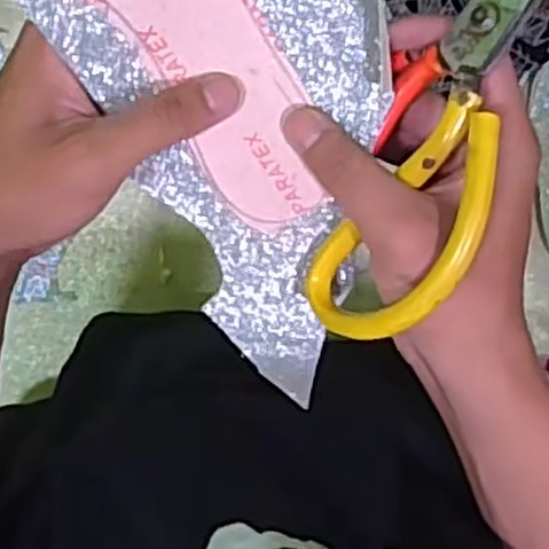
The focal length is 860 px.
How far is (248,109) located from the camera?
32.6 cm

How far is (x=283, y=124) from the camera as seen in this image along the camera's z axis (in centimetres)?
32.6

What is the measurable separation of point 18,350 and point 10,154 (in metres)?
0.377

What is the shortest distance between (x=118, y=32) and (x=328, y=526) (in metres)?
0.204

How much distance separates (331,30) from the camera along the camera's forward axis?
317 millimetres

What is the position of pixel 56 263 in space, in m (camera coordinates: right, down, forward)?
(-0.162, -0.011, 0.649)

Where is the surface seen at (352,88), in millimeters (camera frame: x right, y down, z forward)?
(30, -72, 324)

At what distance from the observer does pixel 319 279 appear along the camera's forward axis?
1.125 ft

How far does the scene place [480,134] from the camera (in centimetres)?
29.6

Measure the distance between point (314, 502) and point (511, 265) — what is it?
122 mm

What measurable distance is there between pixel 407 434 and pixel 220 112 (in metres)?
0.187

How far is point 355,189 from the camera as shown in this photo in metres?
0.310

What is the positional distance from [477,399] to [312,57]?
0.481ft

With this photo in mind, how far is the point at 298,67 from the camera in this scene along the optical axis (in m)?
0.321

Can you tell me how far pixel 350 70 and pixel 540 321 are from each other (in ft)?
1.411

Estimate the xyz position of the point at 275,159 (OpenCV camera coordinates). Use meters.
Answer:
(0.001, -0.046, 0.334)

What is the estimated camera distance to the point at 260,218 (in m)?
0.341

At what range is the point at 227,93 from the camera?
31.8 cm
